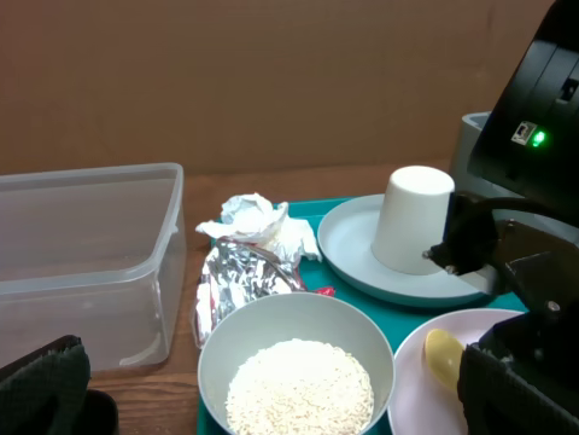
How far is the surface at (410, 19) from where the picture was taken? Roughly is fine.
Roughly 54 cm from the viewpoint.
Estimate the camera's range to the surface at (34, 237). Roughly is fine.
About 40 cm from the camera.
Is the distance from the camera to the surface at (487, 405) greater than the distance to the surface at (139, 120)? Write 1 for yes and 0 for no.
0
Along the viewing direction, how far away is the surface at (456, 337)? Roughly is fine.
That's 29 cm.
Find the distance between the surface at (23, 161) and the camera. Roughly is fine.
The depth is 60 cm.
What distance is the surface at (326, 46) from the camera at? Roughly is fine.
55 cm.
